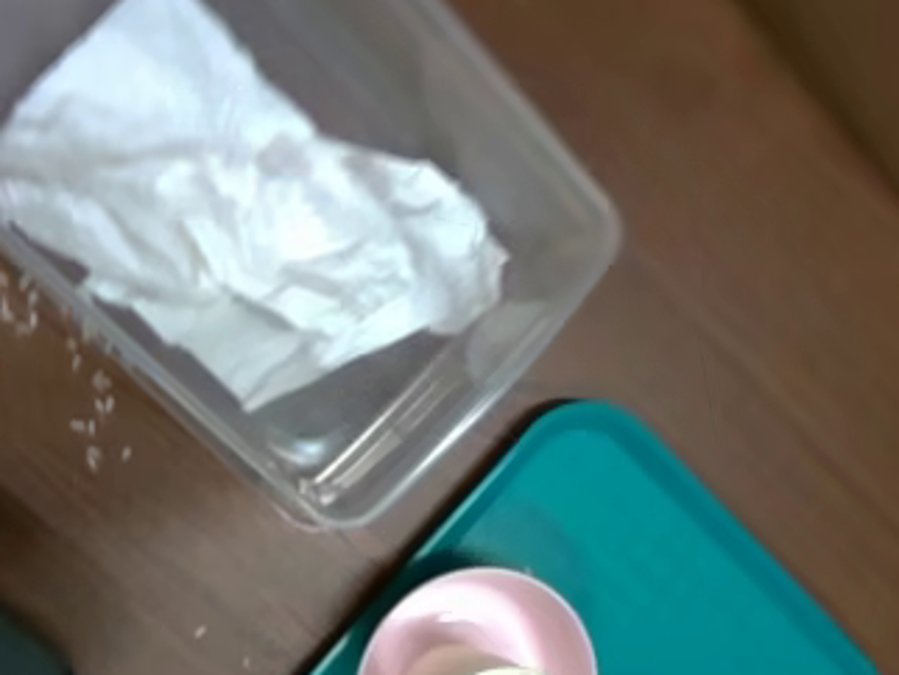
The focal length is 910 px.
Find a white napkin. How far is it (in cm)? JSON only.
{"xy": [291, 246], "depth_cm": 39.8}
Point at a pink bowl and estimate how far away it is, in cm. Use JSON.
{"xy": [484, 617], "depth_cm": 44.1}
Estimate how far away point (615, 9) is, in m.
0.511
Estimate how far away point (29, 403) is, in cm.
40.5
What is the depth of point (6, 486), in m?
0.402
